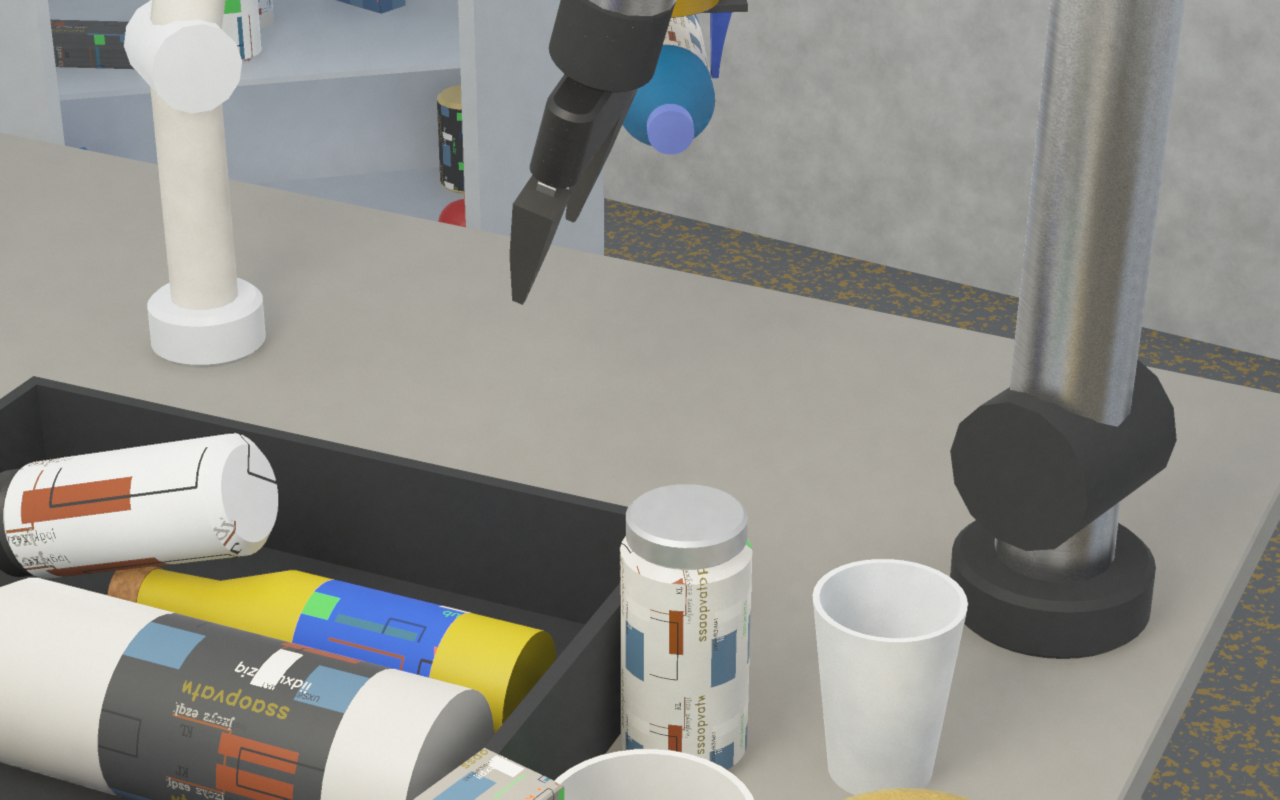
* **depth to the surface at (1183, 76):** 3.369m
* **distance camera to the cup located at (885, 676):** 1.089m
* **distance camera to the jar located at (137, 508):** 1.169m
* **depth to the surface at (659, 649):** 1.104m
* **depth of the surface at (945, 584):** 1.124m
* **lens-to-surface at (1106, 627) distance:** 1.228m
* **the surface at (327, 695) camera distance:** 1.051m
